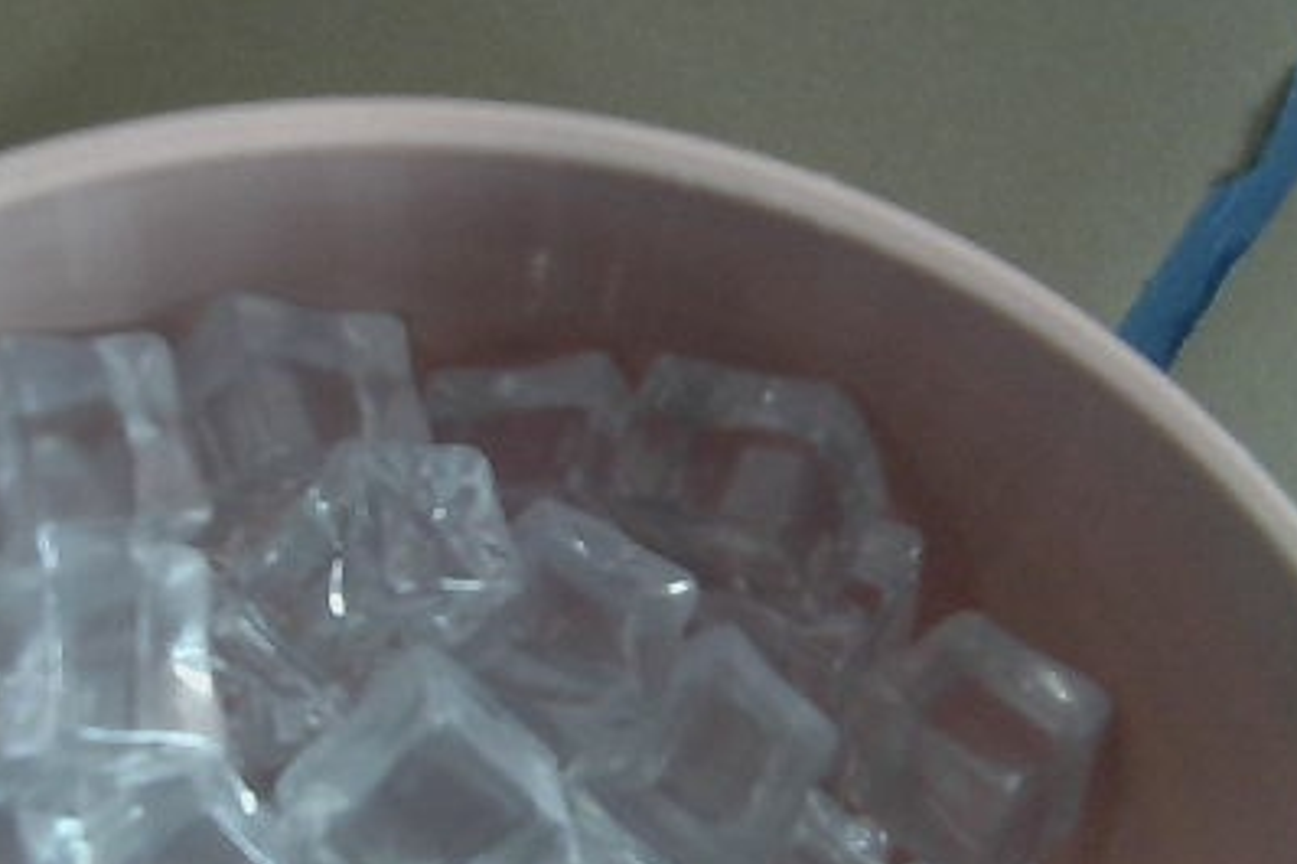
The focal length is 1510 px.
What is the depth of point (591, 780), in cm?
16.7
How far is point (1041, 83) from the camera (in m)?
0.210
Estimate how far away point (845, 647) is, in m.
0.173
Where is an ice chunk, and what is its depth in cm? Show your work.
Pixel: (545, 418)
Edges: (523, 367), (538, 496)
Size in the image = sqrt((538 - 523)^2 + (496 - 367)^2) = 130 px
Physical size: about 1.6 cm
Depth = focal length * physical size / size in the image = 1510 * 1.6 / 130 = 18.6 cm
